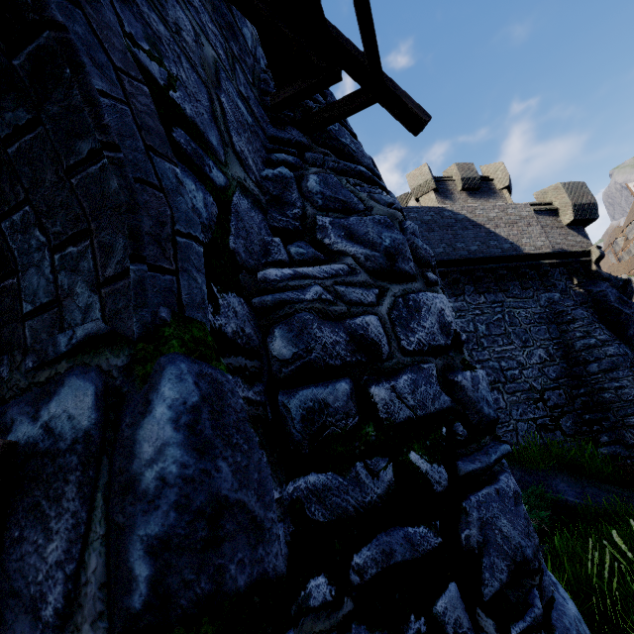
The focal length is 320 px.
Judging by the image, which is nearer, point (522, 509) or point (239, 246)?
point (239, 246)

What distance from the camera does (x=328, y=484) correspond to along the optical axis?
4.63 ft

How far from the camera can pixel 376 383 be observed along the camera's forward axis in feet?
5.56

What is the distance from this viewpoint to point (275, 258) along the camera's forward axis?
1.87 m

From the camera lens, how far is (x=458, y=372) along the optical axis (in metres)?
2.03

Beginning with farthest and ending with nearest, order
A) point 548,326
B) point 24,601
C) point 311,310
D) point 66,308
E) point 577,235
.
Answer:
point 577,235 → point 548,326 → point 311,310 → point 66,308 → point 24,601

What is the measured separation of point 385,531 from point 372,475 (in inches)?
9.0

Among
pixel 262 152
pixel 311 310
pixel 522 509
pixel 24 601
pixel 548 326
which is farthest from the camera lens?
pixel 548 326

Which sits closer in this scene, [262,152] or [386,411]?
[386,411]

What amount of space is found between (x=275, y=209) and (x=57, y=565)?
2.01 meters

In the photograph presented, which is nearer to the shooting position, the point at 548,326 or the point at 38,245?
the point at 38,245

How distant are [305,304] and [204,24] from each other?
6.66 ft

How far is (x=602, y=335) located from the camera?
36.4 feet

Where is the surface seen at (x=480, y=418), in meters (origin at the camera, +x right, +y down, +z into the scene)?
(0.99, 0.61, 1.92)

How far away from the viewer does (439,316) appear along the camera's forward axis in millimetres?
2148

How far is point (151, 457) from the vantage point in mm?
735

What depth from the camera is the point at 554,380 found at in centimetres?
1099

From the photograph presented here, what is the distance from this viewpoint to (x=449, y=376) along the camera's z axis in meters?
2.00

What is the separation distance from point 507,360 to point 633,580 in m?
7.16

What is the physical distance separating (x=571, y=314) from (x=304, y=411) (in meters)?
14.0

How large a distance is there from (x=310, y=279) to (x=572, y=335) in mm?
13422

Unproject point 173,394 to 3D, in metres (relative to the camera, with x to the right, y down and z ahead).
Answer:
(-0.36, 0.20, 0.80)

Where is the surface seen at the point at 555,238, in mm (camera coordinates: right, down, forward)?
(9800, -3239, 13039)
